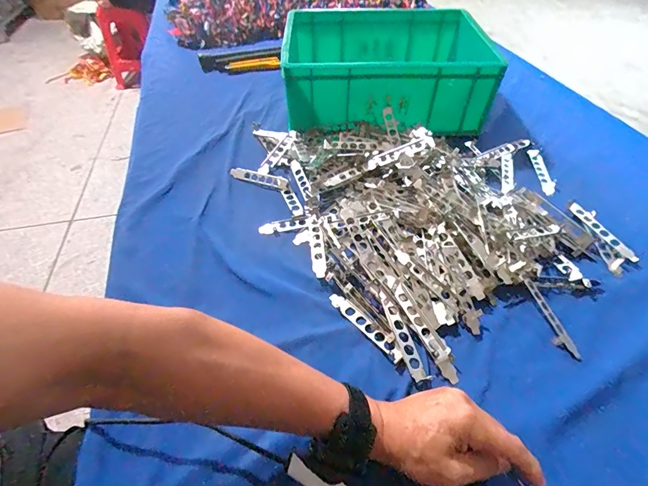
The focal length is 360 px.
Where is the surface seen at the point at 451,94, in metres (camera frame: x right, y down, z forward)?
(0.236, -0.277, 0.667)

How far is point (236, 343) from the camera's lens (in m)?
0.270

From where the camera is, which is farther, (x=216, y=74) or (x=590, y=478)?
(x=216, y=74)

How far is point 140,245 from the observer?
543mm

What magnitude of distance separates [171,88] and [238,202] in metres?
0.492

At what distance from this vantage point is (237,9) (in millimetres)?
1203

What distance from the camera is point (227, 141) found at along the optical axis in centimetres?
74.5

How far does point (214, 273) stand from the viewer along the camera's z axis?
1.678 ft

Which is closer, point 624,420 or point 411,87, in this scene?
point 624,420

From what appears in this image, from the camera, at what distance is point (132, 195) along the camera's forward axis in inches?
23.82

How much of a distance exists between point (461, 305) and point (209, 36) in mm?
1071

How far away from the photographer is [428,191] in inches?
21.94

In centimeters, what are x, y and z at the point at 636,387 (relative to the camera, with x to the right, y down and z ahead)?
(34.6, 16.1, 39.8)

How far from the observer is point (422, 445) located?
0.299 m

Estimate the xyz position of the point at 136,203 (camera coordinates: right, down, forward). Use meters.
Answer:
(-0.313, -0.067, 0.598)

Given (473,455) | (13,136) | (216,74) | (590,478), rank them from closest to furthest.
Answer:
1. (473,455)
2. (590,478)
3. (216,74)
4. (13,136)

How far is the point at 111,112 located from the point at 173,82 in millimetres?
1757

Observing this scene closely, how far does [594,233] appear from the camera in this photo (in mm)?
536

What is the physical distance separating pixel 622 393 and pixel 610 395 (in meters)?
0.015

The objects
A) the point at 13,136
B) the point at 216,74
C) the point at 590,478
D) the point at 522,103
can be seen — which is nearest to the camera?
the point at 590,478

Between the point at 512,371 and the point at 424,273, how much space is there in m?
0.148
